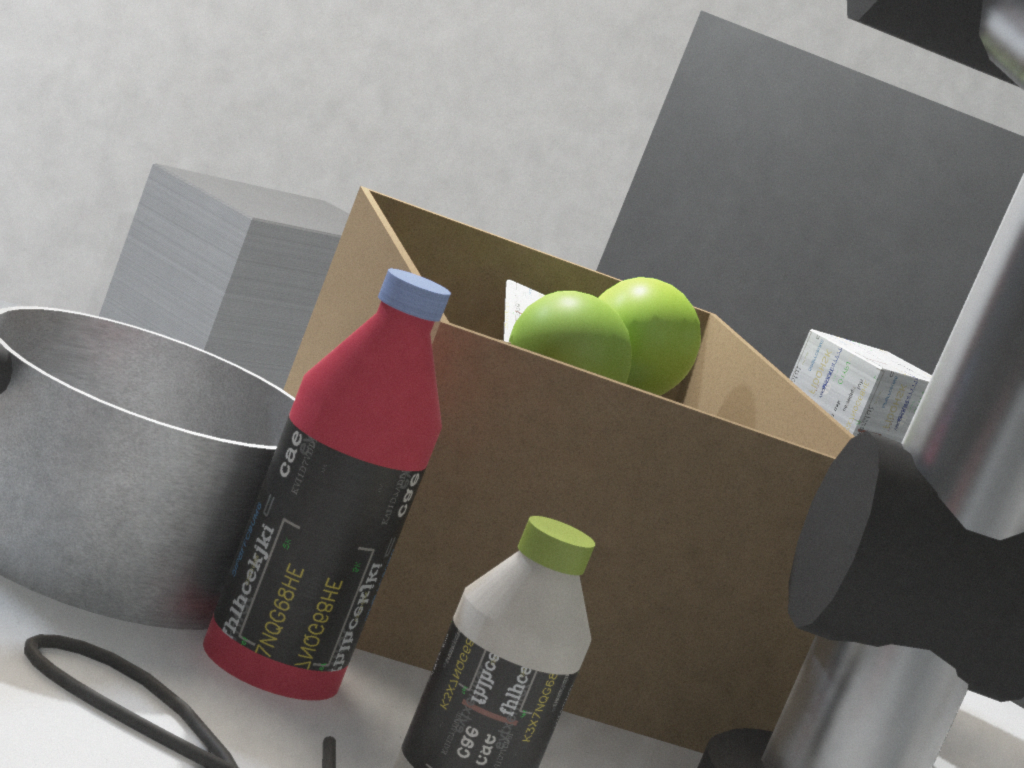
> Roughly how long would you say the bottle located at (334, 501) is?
Around 19.9 cm.
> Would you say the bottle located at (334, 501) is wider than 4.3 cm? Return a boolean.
True
